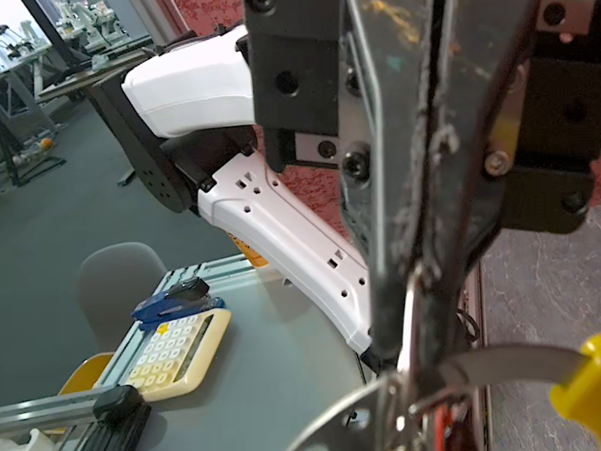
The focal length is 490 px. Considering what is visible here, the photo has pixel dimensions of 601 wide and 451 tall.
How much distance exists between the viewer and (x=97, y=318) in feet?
3.994

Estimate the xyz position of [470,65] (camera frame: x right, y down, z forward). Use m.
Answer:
(0.031, -0.028, 0.085)

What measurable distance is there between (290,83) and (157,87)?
259 millimetres

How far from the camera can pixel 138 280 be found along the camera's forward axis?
1142 mm

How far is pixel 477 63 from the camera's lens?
85 millimetres

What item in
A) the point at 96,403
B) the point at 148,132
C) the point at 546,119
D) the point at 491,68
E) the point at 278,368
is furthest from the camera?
the point at 96,403

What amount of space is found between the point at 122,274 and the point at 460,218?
115.3 cm

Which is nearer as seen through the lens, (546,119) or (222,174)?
(546,119)

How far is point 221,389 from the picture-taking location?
2.309 ft

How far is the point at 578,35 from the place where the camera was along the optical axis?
0.116m

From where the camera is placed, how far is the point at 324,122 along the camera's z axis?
147 mm

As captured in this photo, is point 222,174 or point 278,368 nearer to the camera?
point 222,174

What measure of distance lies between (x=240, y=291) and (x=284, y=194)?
1.380ft

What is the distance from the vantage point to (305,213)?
451mm

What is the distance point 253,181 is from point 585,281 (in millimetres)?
389

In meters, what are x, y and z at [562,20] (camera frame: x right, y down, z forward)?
(0.070, -0.052, 0.116)

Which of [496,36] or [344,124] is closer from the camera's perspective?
[496,36]

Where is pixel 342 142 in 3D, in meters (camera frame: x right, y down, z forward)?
(0.012, -0.022, 0.135)

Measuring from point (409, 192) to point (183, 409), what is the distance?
0.692m

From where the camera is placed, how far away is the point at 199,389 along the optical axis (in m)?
0.725

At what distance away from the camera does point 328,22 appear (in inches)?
4.77

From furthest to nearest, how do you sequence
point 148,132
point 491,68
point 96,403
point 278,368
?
point 96,403 → point 278,368 → point 148,132 → point 491,68

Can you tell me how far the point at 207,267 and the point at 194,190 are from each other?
523 millimetres
